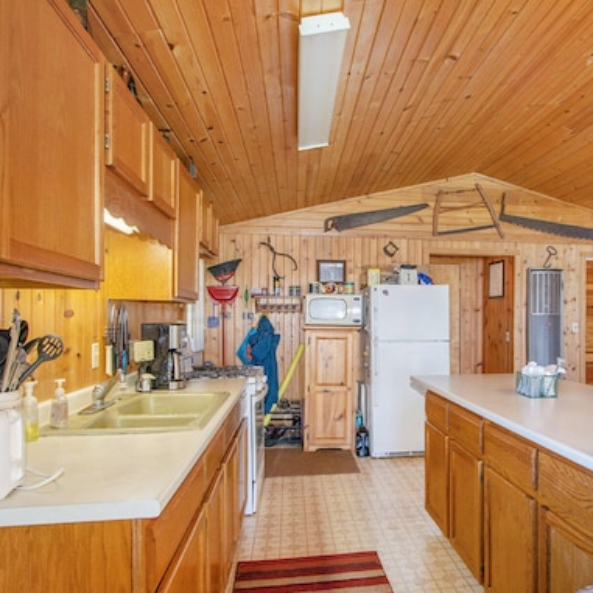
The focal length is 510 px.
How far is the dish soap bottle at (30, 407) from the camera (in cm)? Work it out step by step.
Endpoints: (29, 380), (33, 441)
Physical span ≈ 18.6 cm
Span in pixels = √((33 - 29)² + (441 - 380)²) = 61 px
Depth = focal length · physical span / span in pixels = 510 · 18.6 / 61 = 155.5 cm
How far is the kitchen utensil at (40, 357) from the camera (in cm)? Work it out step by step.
Endpoints: (9, 386), (64, 344)
Physical span ≈ 19.2 cm
Span in pixels = √((64 - 9)² + (386 - 344)²) = 69 px
Depth = focal length · physical span / span in pixels = 510 · 19.2 / 69 = 141.9 cm
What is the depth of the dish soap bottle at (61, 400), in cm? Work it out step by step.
Endpoints: (59, 378), (59, 428)
Physical span ≈ 17.1 cm
Span in pixels = 428 - 378 = 50 px
Depth = focal length · physical span / span in pixels = 510 · 17.1 / 50 = 174.4 cm
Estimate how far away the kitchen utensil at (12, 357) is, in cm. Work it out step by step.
Endpoints: (17, 313), (5, 391)
Physical span ≈ 19.3 cm
Span in pixels = √((17 - 5)² + (391 - 313)²) = 79 px
Depth = focal length · physical span / span in pixels = 510 · 19.3 / 79 = 124.6 cm
